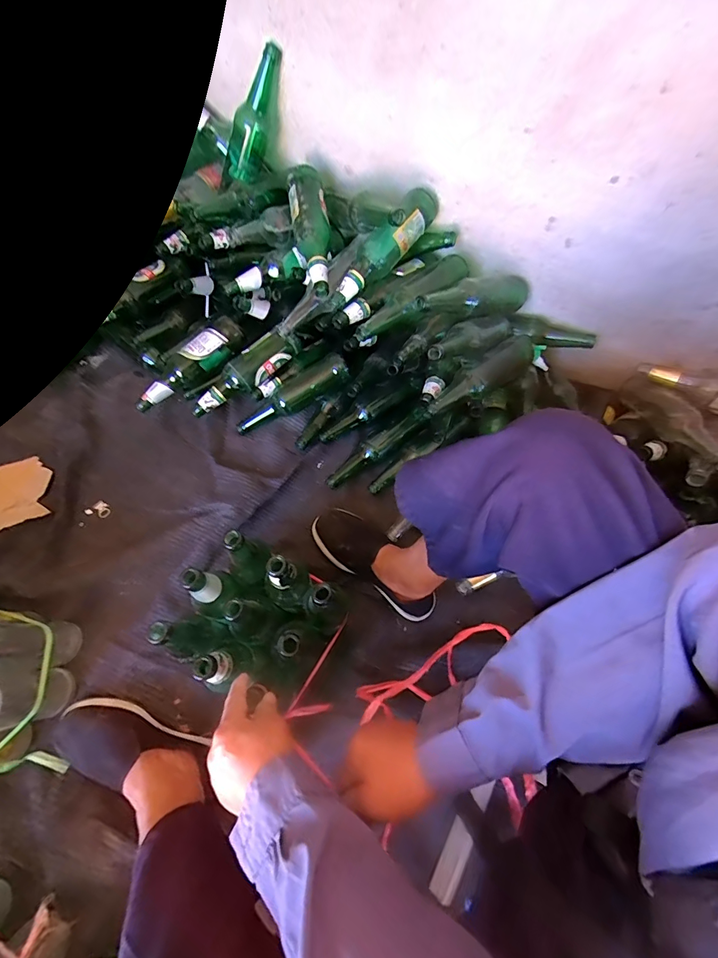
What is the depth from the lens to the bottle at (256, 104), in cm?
75.4
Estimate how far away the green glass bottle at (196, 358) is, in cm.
84.8
